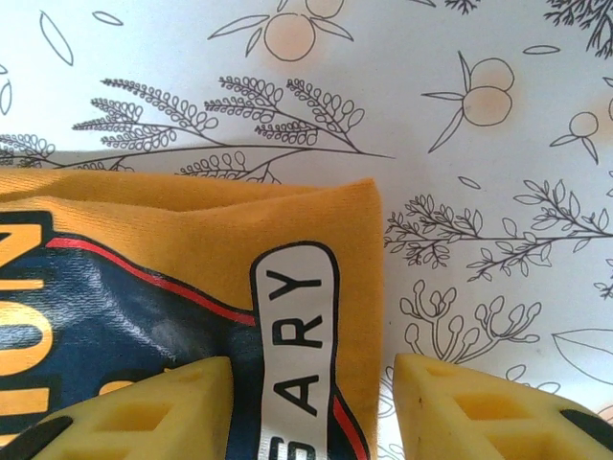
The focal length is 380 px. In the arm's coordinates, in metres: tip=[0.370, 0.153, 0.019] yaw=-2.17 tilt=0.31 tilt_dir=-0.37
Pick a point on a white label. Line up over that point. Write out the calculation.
White label: pixel (294, 277)
Spot straight below the gripper: (314, 372)
Offset right in the picture ≈ -0.003 m
Offset up in the picture ≈ 0.028 m
Picture right, in the arm's axes = (cos(yaw), sin(yaw)) = (cos(-2.17), sin(-2.17)) = (-0.564, -0.826)
Picture up, in the arm's axes = (-sin(yaw), cos(yaw)) = (0.826, -0.564)
Move = offset right * picture right + offset up * picture up = -0.003 * (-0.564, -0.826) + 0.028 * (0.826, -0.564) = (0.025, -0.013) m
Goal = tip + move = (0.370, 0.153) + (0.025, -0.013) = (0.395, 0.140) m
Length of the move = sqrt(0.025^2 + (-0.013)^2) = 0.028 m
Lined up before the move (within 0.02 m)? 0.028 >= 0.02, so no
